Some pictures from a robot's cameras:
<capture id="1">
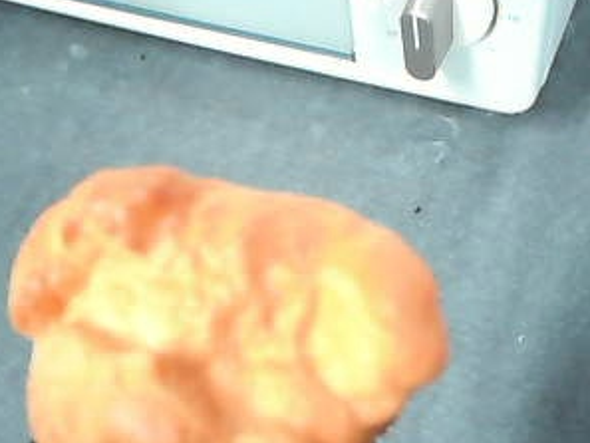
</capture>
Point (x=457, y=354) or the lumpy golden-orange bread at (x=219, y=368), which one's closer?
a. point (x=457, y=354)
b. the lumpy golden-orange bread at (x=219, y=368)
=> b
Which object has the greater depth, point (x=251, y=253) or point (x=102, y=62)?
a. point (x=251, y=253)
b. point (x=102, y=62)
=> b
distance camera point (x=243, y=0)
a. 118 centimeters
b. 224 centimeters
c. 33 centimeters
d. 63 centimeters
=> c
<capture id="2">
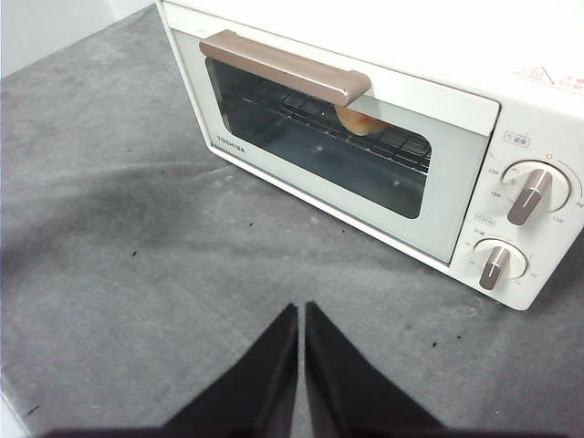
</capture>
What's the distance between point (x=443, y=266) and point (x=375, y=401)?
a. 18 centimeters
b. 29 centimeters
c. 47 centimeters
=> b
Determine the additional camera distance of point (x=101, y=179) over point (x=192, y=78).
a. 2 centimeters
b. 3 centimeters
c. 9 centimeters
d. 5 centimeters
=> c
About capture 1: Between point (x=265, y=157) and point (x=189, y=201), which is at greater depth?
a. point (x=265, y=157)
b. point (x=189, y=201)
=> a
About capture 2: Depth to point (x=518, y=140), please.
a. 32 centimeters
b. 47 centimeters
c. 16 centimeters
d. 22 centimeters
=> d
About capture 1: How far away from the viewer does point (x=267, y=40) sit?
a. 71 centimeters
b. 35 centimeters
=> b
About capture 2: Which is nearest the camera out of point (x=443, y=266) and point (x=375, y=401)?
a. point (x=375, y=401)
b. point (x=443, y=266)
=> a
